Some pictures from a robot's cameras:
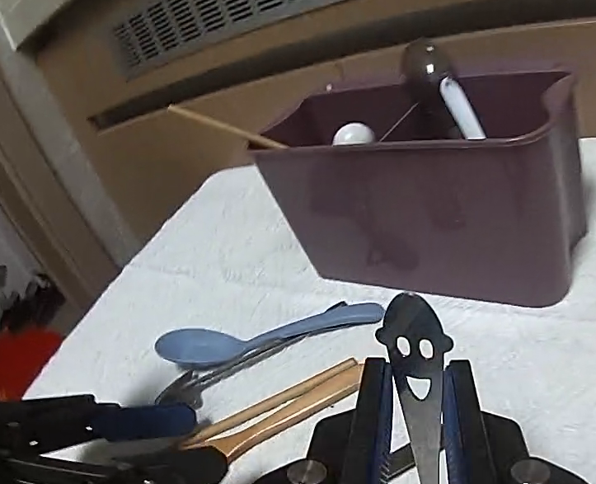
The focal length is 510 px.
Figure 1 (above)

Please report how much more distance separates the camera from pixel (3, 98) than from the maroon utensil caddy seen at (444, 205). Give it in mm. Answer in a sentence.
From the camera, pixel (3, 98) is more distant than the maroon utensil caddy seen at (444, 205) by 405 mm.
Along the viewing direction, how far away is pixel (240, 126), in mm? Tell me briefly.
The range from the camera to pixel (240, 126) is 556 mm.
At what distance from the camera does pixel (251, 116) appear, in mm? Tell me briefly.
The camera is separated from pixel (251, 116) by 541 mm.
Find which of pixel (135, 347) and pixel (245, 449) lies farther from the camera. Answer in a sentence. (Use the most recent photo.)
Between pixel (135, 347) and pixel (245, 449), the object deeper in the scene is pixel (135, 347).
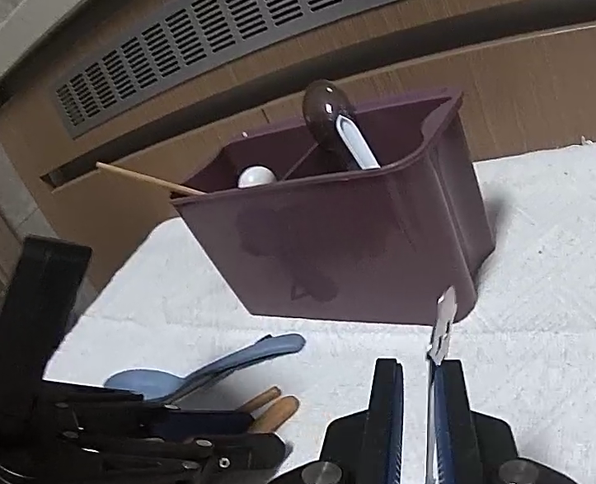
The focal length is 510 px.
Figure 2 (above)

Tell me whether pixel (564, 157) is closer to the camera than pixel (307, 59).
yes
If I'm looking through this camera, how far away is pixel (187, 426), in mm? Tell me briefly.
The distance from the camera to pixel (187, 426) is 255 mm.
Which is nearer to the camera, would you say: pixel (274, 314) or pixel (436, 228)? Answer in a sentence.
When pixel (274, 314) and pixel (436, 228) are compared by distance to the camera, the closer is pixel (436, 228).
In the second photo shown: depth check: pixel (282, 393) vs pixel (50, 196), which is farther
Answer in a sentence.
Between pixel (50, 196) and pixel (282, 393), the one that lies farther from the camera is pixel (50, 196).
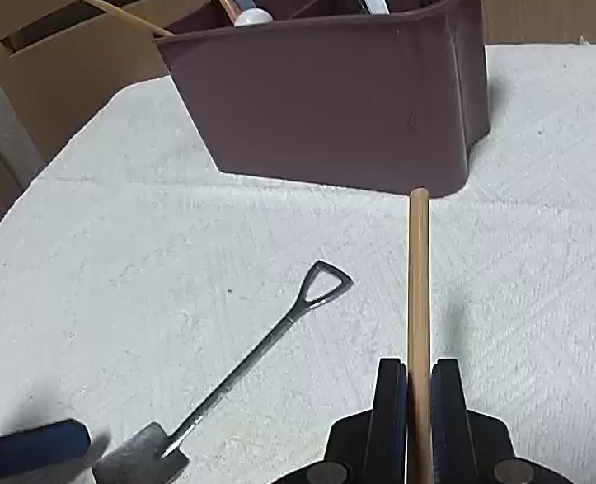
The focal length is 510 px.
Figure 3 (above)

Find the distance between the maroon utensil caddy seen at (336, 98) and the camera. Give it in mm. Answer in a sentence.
The maroon utensil caddy seen at (336, 98) appears at a camera distance of 246 mm.
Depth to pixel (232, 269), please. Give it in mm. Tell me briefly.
Pixel (232, 269) has a depth from the camera of 275 mm.
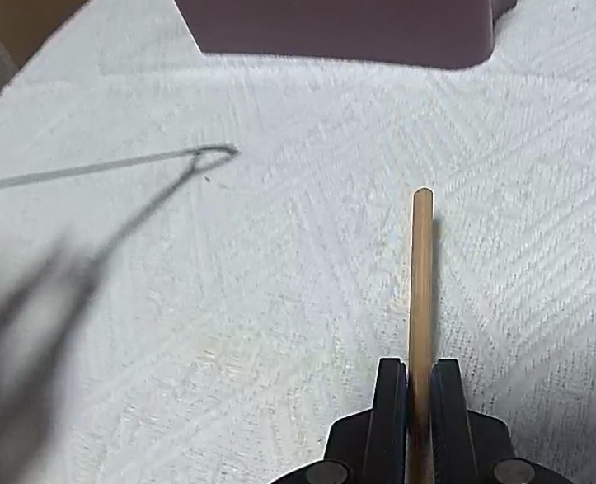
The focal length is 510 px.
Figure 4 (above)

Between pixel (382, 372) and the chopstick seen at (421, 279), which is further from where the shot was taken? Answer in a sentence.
Of the chopstick seen at (421, 279) and pixel (382, 372), the one sitting further away is the chopstick seen at (421, 279).
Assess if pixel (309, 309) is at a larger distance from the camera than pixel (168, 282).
no
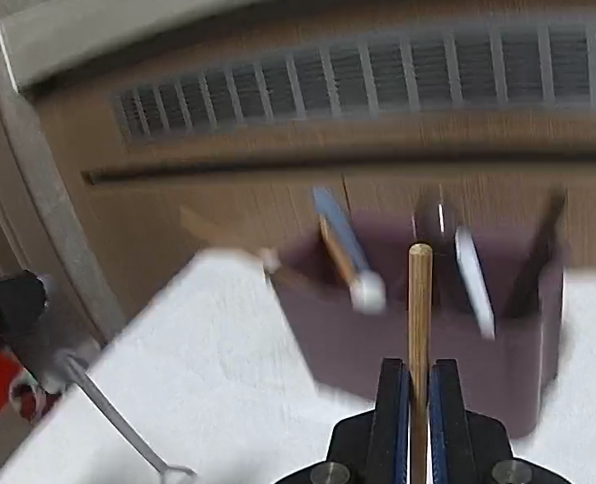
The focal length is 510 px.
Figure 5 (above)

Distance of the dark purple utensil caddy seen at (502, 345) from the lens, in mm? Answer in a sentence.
The camera sees the dark purple utensil caddy seen at (502, 345) at a depth of 248 mm.
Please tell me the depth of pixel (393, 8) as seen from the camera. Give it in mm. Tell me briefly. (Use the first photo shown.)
The camera sees pixel (393, 8) at a depth of 379 mm.
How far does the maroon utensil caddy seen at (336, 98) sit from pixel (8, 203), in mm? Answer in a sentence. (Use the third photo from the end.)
Taking depth into account, pixel (8, 203) and the maroon utensil caddy seen at (336, 98) are 675 mm apart.
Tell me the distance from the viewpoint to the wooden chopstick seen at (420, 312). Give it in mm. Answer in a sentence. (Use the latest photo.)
The camera depth at the wooden chopstick seen at (420, 312) is 111 mm.
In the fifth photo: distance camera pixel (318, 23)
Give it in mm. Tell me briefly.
From the lens, pixel (318, 23) is about 415 mm away.
